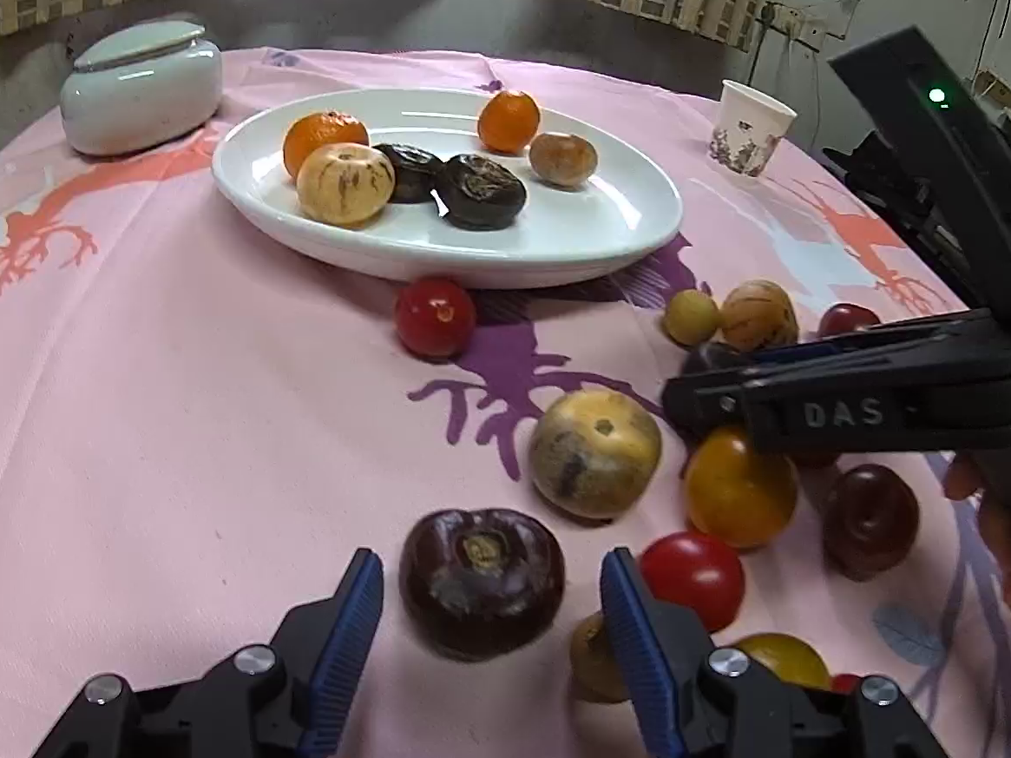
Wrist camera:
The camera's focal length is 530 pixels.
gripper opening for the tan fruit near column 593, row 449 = 3.7 centimeters
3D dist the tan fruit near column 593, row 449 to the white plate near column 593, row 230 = 16.9 centimeters
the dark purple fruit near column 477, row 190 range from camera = 23.4 centimeters
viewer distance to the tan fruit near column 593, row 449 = 14.6 centimeters
